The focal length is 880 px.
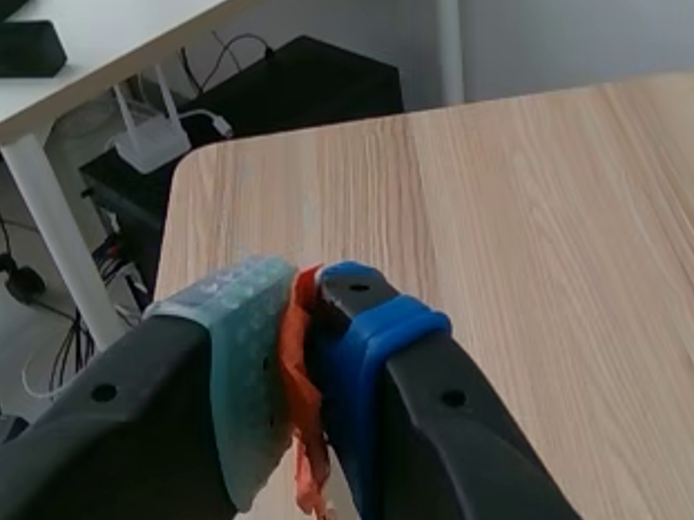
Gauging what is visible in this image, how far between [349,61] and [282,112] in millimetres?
161

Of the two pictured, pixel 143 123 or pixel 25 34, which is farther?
pixel 143 123

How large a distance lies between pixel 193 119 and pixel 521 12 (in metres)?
0.501

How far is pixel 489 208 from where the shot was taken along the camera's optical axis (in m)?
0.653

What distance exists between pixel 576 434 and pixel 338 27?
3.747 ft

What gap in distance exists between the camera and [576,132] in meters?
0.708

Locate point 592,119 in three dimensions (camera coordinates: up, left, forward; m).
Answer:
(0.117, -0.204, 0.718)

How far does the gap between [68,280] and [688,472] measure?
0.752 m

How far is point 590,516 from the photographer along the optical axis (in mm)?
453

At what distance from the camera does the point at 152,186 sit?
1.214 m

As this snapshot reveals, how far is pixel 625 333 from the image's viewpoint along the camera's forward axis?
1.782ft

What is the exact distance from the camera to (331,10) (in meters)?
1.494

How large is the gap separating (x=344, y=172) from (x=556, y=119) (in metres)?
0.183

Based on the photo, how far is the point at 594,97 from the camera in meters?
0.743

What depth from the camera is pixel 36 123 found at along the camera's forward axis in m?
0.891

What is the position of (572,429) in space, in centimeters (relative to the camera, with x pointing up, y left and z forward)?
(-9.8, -13.0, 49.7)

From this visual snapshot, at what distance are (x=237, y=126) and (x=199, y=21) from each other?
1.031 ft

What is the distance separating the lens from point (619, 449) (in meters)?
0.481

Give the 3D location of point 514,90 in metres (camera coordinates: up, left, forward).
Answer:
(0.264, -0.262, 1.357)
